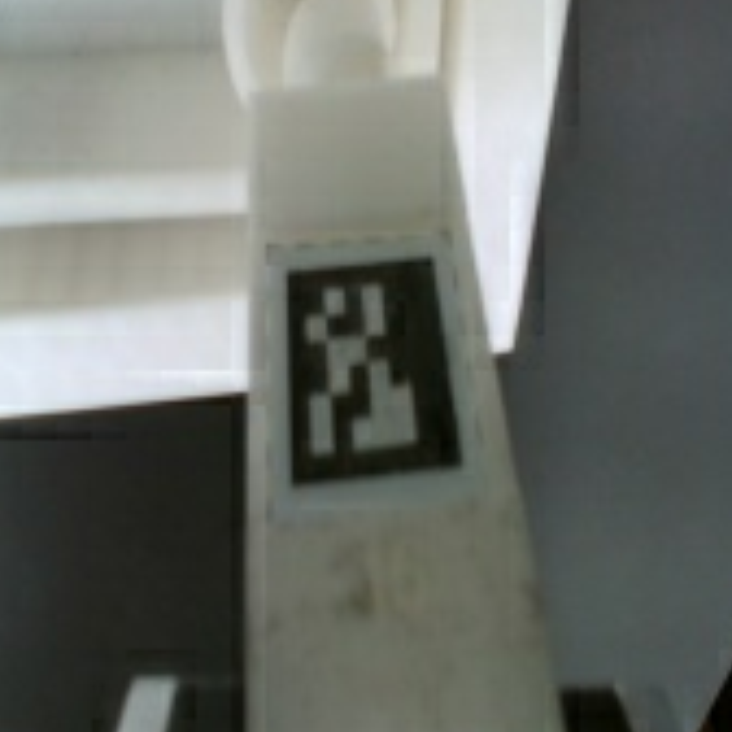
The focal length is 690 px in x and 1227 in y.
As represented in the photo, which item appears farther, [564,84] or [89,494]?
[89,494]

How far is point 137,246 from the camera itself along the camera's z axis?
163mm

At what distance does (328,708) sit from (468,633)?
0.049 ft

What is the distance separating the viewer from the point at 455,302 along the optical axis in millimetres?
86

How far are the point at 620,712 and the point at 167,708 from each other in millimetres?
54

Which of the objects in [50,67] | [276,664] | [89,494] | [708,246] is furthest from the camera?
[89,494]

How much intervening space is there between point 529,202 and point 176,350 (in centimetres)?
8.6

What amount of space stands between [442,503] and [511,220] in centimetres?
9.2

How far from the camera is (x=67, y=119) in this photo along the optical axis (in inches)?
5.97

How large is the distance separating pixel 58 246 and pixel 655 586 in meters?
0.248

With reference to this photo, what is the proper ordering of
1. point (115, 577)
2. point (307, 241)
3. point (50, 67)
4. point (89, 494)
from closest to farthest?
point (307, 241) → point (50, 67) → point (89, 494) → point (115, 577)

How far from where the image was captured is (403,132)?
3.83 inches

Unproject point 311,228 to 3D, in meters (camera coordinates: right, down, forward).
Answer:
(-0.007, -0.010, 0.090)

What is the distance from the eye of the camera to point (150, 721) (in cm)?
8.0

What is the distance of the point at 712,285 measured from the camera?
219mm

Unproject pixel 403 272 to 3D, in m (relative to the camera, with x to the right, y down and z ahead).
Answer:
(0.005, -0.007, 0.088)

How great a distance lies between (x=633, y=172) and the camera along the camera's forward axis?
0.196 meters

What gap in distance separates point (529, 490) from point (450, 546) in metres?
0.192

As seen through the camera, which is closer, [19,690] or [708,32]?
[708,32]

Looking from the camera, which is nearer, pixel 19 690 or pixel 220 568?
pixel 220 568

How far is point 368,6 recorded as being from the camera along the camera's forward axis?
12.8 cm

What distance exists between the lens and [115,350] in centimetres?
16.6

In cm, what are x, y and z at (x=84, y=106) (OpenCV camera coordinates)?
(-6.3, -3.3, 15.3)
